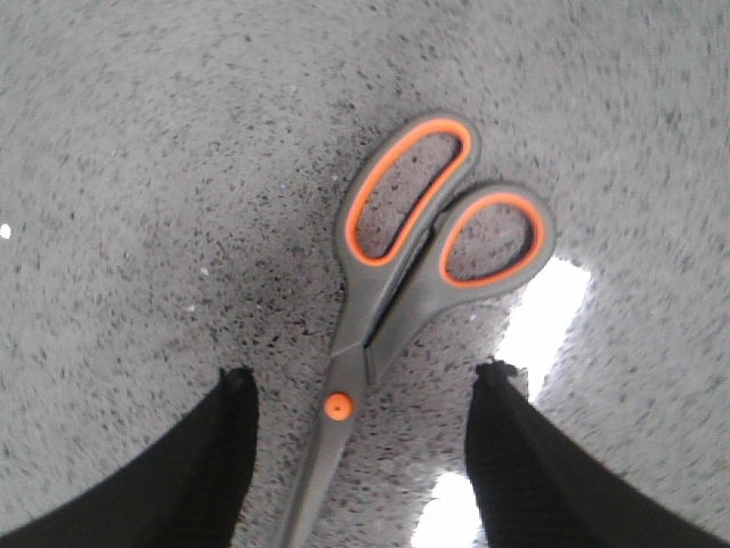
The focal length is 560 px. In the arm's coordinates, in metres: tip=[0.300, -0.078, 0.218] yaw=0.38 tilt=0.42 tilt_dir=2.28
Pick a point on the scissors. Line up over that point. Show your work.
Scissors: at (399, 288)
Spot straight below the gripper: (394, 348)
Gap right in the picture ≈ 0.002 m
Gap up in the picture ≈ 0.023 m
Picture right, in the arm's axes = (cos(yaw), sin(yaw)) = (cos(0.38), sin(0.38)) = (0.929, 0.371)
Picture up, in the arm's axes = (-sin(yaw), cos(yaw)) = (-0.371, 0.929)
Move = gap right * picture right + gap up * picture up = 0.002 * (0.929, 0.371) + 0.023 * (-0.371, 0.929) = (-0.007, 0.022) m
Target = tip + move = (0.300, -0.078) + (-0.007, 0.022) = (0.293, -0.056) m
Distance to move = sqrt((-0.007)^2 + 0.022^2) = 0.023 m
Lined up already (within 0.02 m)? 0.023 >= 0.02, so no
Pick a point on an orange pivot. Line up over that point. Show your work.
Orange pivot: at (338, 404)
Spot straight below the gripper: (394, 348)
Gap right in the picture ≈ -0.021 m
Gap up in the picture ≈ -0.022 m
Picture right, in the arm's axes = (cos(yaw), sin(yaw)) = (cos(0.38), sin(0.38)) = (0.929, 0.371)
Picture up, in the arm's axes = (-sin(yaw), cos(yaw)) = (-0.371, 0.929)
Move = gap right * picture right + gap up * picture up = -0.021 * (0.929, 0.371) + (-0.022) * (-0.371, 0.929) = (-0.011, -0.028) m
Target = tip + move = (0.300, -0.078) + (-0.011, -0.028) = (0.289, -0.106) m
Distance to move = sqrt((-0.011)^2 + (-0.028)^2) = 0.030 m
Lined up already (within 0.02 m)? 0.030 >= 0.02, so no
